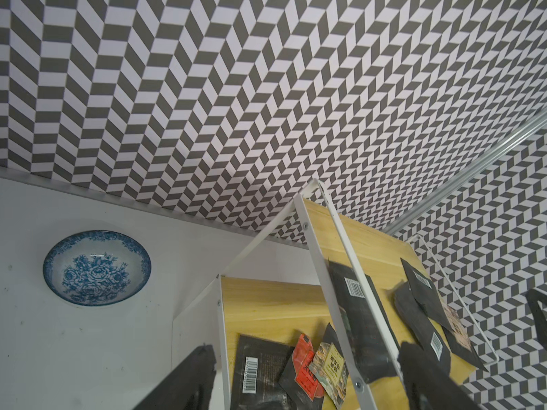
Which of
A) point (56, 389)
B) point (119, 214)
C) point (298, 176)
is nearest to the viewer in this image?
point (56, 389)

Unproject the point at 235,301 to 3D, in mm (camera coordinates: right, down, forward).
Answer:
(-51, 127, 318)

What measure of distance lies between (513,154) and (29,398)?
1151 mm

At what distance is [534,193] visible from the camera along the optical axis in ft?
1.952

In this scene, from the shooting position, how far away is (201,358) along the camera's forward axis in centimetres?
8.3

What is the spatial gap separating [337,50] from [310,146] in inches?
7.09

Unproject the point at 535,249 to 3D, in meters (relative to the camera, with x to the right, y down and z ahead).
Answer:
(0.726, 0.112, 0.566)

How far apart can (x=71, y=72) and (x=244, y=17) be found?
0.246 meters

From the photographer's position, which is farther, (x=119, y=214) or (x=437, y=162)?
(x=437, y=162)

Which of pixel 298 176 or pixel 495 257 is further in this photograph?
pixel 495 257

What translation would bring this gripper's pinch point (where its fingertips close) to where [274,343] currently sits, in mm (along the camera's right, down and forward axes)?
(-6, 125, 218)

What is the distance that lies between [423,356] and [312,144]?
0.484m

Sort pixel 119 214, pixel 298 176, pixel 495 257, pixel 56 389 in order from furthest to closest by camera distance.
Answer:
pixel 495 257
pixel 298 176
pixel 119 214
pixel 56 389

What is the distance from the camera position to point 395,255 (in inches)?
12.87

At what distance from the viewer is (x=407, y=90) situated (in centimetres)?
47.6

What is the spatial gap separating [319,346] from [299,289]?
0.093 metres

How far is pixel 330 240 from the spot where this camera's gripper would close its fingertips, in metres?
0.144

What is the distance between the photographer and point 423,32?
397 mm

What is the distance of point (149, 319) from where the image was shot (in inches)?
15.59

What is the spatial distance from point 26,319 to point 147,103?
0.323 meters

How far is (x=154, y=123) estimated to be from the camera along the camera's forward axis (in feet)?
1.360

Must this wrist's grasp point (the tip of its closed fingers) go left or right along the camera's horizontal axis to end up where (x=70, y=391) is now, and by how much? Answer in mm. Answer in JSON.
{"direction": "left", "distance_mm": 264}

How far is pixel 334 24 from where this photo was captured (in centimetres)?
36.2

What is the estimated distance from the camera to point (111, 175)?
46.5 cm

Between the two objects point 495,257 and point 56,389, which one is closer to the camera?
point 56,389

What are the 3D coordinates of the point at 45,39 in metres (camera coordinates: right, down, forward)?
(-0.276, -0.188, 0.318)

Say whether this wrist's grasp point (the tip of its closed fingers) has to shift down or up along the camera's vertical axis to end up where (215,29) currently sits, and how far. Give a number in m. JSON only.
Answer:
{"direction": "up", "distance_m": 0.284}
